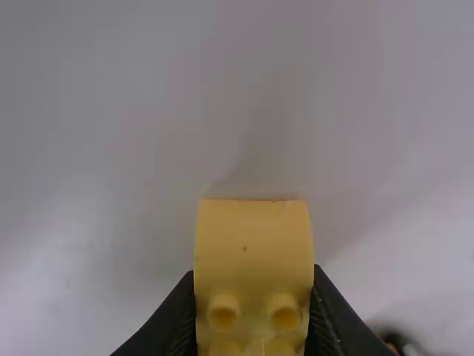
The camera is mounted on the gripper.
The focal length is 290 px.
Prompt: Which direction and how far sideways to align the fingertips with the yellow block at pixel <253, 241>? Tell me briefly.
Response: Should be 0.1 inches to the right.

Prompt: need the TCP aimed at the yellow block at pixel <253, 241>, camera frame up or down? Answer in a sentence.
Response: The answer is up.

